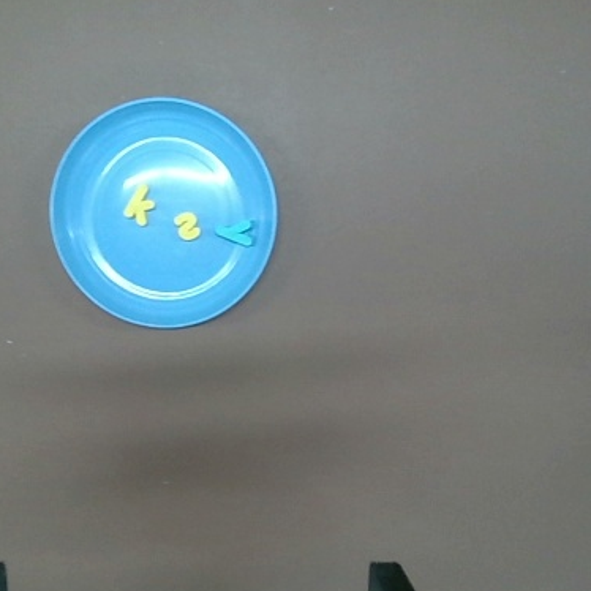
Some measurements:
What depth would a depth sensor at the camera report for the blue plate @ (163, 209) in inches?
~21.8 in
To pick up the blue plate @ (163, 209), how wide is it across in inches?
~7.9 in
